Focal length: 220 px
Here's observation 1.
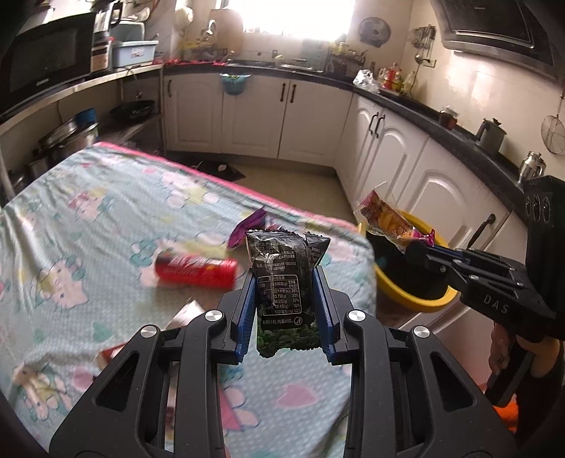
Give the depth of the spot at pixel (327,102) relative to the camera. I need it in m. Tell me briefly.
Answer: Estimated at 1.21 m.
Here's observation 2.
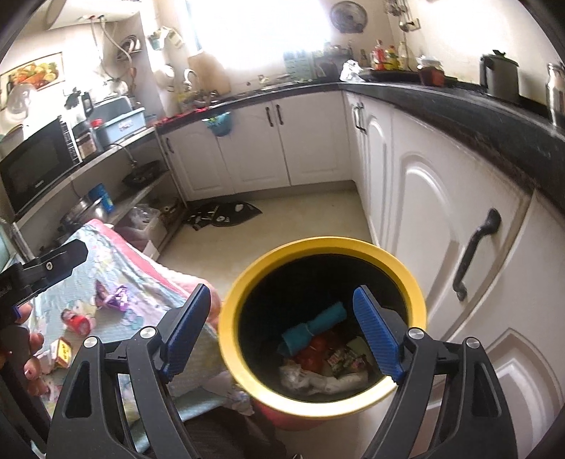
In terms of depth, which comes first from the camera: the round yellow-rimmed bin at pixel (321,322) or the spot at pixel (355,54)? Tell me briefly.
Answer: The round yellow-rimmed bin at pixel (321,322) is closest.
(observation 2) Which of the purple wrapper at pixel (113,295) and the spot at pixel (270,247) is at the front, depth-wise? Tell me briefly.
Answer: The purple wrapper at pixel (113,295) is nearer.
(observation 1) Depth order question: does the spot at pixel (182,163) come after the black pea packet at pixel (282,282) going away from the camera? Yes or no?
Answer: yes
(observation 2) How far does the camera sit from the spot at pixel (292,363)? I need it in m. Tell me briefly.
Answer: About 0.36 m from the camera.
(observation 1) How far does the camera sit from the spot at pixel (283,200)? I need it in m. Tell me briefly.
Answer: It's roughly 1.31 m from the lens.
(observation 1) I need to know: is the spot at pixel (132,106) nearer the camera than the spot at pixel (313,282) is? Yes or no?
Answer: no
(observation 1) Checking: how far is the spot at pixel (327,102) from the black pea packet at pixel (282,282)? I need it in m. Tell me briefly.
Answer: Approximately 1.40 m.
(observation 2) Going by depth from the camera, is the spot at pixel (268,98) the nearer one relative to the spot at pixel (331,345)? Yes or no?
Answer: no
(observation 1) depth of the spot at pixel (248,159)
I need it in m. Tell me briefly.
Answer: Somewhere near 1.50 m.
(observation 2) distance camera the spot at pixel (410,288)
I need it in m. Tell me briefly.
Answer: That's 0.25 m.
